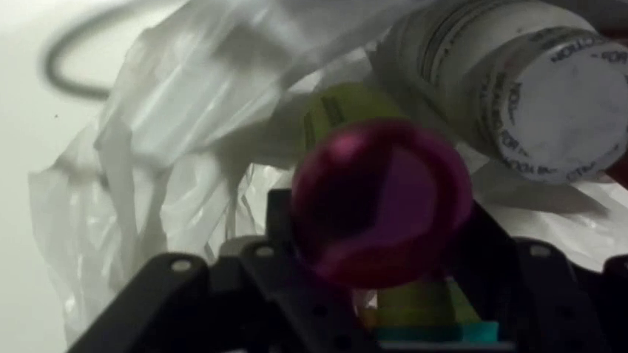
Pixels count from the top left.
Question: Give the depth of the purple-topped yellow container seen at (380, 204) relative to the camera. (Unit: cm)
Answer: Roughly 14.8 cm from the viewpoint.

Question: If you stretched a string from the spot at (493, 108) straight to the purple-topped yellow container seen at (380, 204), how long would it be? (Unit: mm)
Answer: It's about 38 mm.

